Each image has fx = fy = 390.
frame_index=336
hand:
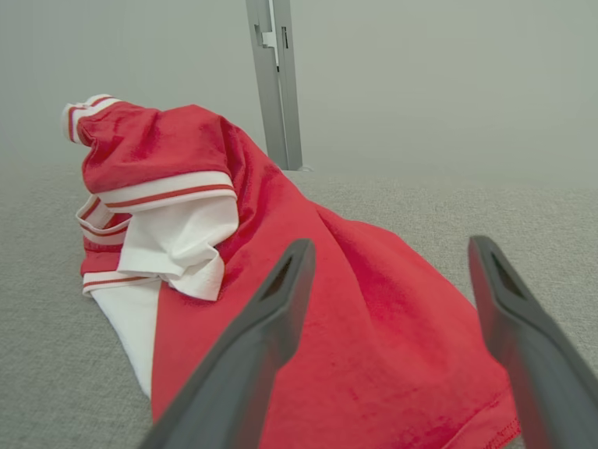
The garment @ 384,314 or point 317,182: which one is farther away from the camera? Point 317,182
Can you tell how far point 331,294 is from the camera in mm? 212 millimeters
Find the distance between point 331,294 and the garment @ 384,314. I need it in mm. 34 millimeters
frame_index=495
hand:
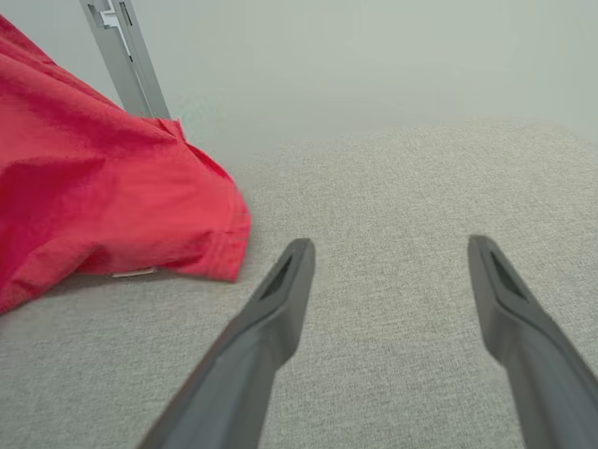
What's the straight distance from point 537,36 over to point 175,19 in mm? 652 millimeters
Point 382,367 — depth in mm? 199 millimeters
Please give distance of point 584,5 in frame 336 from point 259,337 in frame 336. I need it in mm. 739 millimeters
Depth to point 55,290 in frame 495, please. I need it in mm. 285 millimeters
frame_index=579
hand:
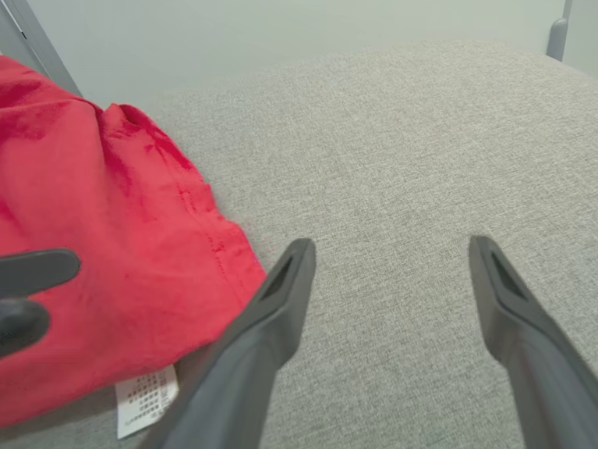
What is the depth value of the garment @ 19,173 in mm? 261 millimeters
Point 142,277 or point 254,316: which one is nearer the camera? Point 254,316
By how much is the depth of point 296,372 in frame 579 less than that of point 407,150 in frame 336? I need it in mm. 563 millimeters
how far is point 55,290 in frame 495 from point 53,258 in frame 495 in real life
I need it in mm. 26 millimeters
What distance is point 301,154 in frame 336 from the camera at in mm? 804 millimeters
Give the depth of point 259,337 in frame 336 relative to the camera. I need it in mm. 78 millimeters
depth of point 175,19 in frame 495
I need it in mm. 675 millimeters
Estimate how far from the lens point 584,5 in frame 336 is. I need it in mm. 525 millimeters
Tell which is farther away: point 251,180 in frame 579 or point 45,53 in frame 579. Point 45,53 in frame 579
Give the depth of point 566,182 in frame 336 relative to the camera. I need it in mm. 668 millimeters
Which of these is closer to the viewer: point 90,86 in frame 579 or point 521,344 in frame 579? Point 521,344 in frame 579
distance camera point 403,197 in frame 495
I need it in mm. 317 millimeters
